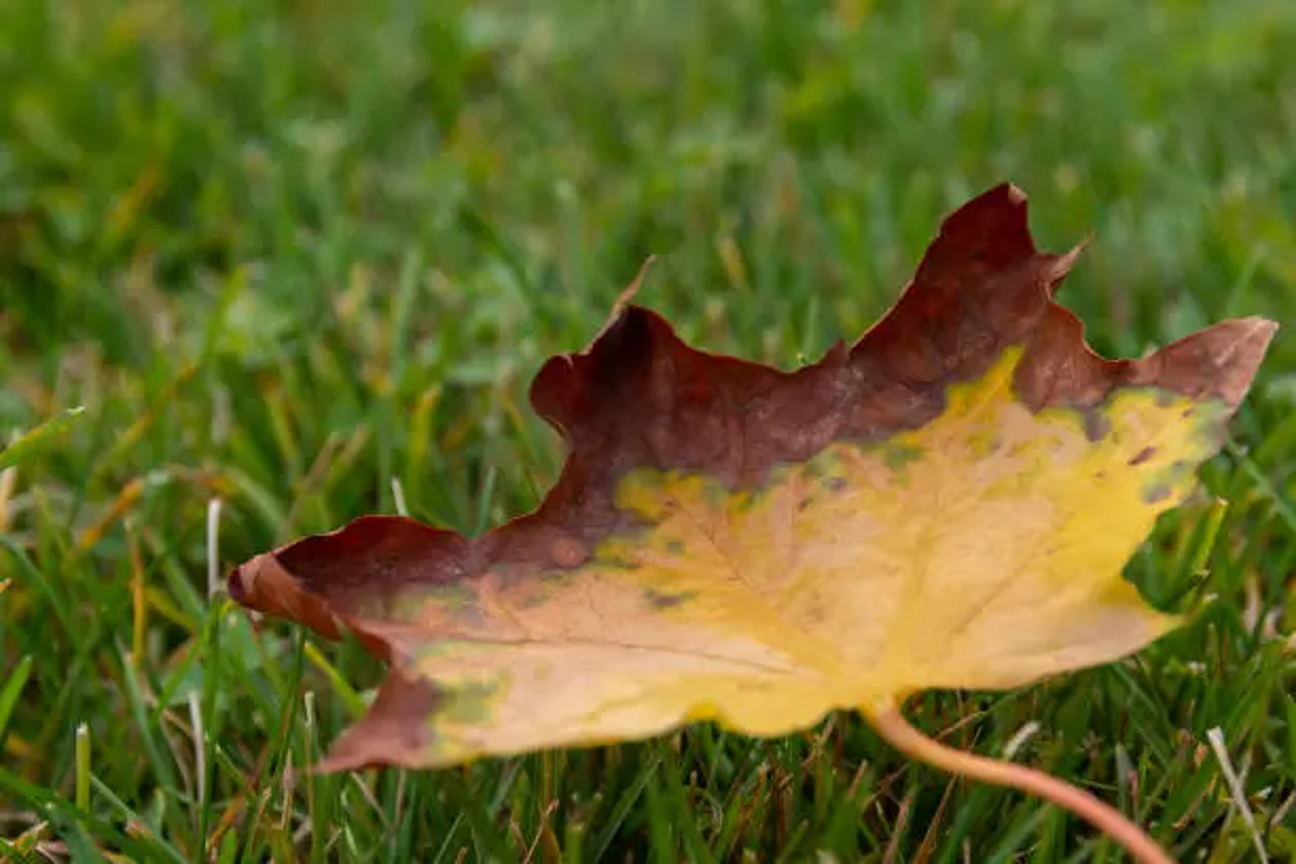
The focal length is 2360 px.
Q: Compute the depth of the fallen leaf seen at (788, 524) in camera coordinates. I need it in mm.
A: 276 millimeters
